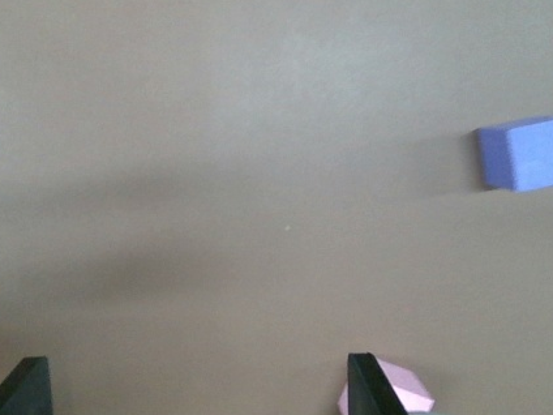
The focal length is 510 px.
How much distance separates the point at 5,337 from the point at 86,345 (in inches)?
3.39

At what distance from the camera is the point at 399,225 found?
0.533 m

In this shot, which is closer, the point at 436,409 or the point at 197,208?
the point at 197,208

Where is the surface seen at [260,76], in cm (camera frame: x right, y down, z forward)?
(-1.6, -13.1, 49.6)

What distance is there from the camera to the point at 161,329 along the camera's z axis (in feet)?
1.738

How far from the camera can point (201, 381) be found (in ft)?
1.780

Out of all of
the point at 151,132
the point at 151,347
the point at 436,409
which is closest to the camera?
the point at 151,132

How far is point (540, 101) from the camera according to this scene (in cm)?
52.4

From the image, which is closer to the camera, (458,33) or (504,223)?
(458,33)

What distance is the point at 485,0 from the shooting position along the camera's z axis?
1.649 feet

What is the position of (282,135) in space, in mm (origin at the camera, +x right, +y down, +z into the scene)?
(5, -73, 508)

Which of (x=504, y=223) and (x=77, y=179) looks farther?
(x=504, y=223)

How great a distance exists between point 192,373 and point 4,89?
351mm

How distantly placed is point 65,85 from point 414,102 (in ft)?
1.146

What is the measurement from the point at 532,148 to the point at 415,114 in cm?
10.9

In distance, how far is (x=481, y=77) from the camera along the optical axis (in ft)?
1.690

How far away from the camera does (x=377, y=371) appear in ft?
0.460

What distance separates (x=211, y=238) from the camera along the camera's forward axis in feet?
1.702

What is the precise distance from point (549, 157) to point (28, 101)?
1.632ft

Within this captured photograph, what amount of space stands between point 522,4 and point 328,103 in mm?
215

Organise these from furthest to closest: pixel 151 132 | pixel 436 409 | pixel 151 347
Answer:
1. pixel 436 409
2. pixel 151 347
3. pixel 151 132

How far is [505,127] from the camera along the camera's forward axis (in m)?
0.482

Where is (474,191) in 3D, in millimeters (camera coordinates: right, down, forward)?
(201, -18, 534)
